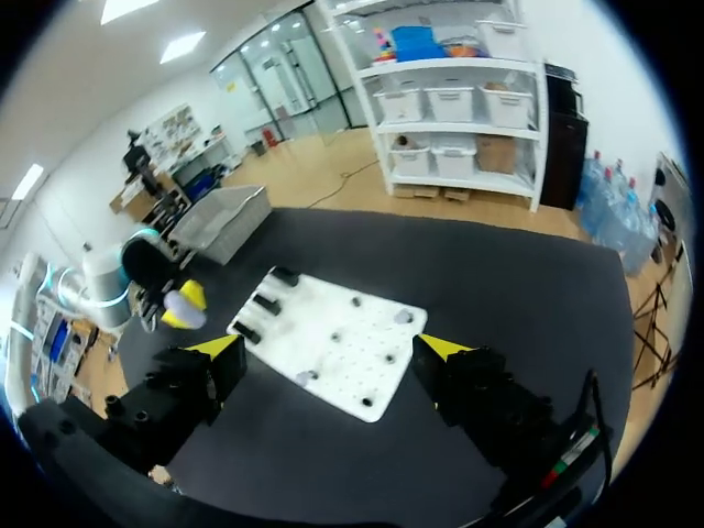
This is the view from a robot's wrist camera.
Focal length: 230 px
Operator: How much distance separates the camera from point (239, 234)? Roughly is fine.
Robot: 21 inches
Operator: What's the camera's distance to point (343, 309)? Roughly is fine.
Robot: 13 inches
Operator: Could you work out the distance between point (387, 327) and point (239, 234)? Roughly is fine.
Robot: 17 inches
